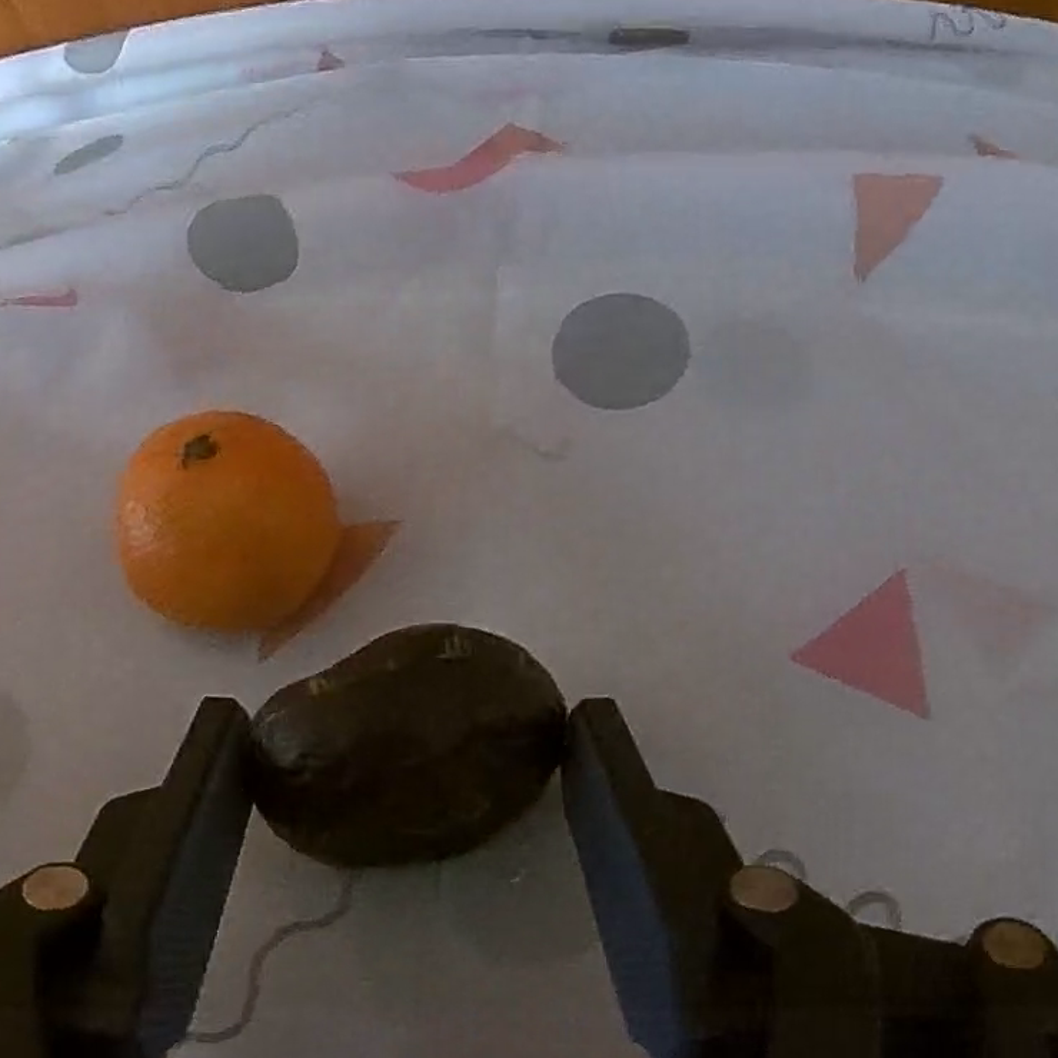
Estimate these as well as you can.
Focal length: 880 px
Edge to edge, how wide is the dark brown fruit near (412, 748)?
A. 41 mm B. 149 mm C. 97 mm D. 64 mm
A
